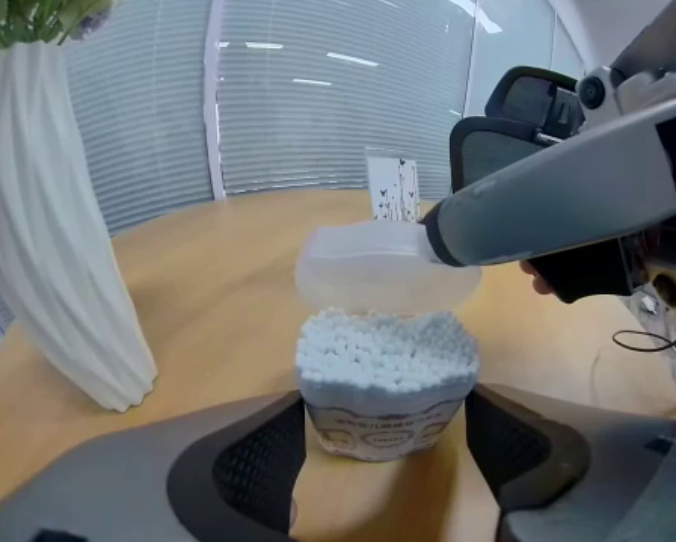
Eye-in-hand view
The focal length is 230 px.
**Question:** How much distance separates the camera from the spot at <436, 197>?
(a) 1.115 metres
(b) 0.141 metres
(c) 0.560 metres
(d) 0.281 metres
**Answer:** (a) 1.115 metres

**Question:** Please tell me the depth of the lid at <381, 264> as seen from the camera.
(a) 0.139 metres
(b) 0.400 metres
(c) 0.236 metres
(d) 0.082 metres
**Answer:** (d) 0.082 metres

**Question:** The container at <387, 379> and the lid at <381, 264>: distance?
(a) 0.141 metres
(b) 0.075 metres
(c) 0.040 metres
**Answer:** (c) 0.040 metres

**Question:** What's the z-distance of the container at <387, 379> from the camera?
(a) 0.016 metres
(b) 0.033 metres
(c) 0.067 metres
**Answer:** (c) 0.067 metres

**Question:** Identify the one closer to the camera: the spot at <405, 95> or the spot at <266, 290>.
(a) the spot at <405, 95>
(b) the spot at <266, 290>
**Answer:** (b) the spot at <266, 290>

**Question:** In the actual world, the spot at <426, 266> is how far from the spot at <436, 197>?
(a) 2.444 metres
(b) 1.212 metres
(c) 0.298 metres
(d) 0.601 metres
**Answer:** (b) 1.212 metres

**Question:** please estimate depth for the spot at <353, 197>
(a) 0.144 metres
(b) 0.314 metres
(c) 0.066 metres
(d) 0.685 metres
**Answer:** (d) 0.685 metres

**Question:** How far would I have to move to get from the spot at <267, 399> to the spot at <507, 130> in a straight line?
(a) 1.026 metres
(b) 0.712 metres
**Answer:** (b) 0.712 metres

